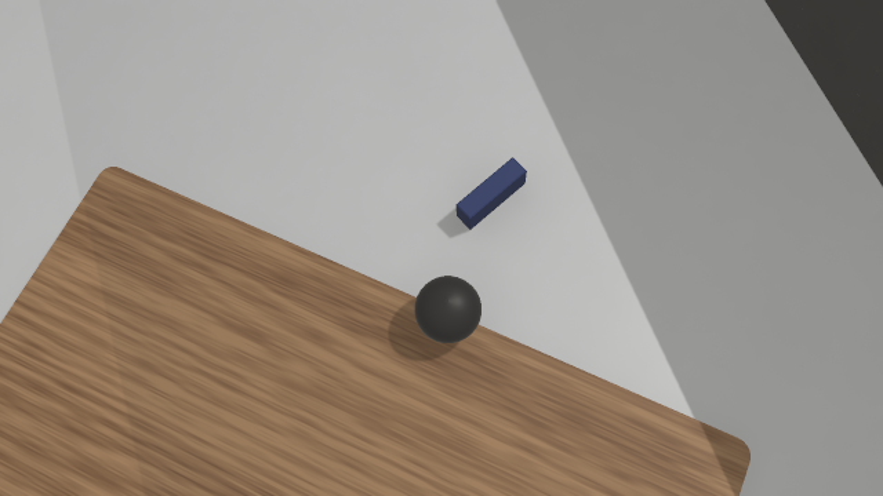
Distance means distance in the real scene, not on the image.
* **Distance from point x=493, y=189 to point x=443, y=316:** 10.0 centimeters
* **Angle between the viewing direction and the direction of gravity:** 20°
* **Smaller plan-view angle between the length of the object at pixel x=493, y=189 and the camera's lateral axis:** 41°
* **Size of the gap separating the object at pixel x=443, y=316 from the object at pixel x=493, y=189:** 4.3 centimeters
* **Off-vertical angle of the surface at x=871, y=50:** 0°
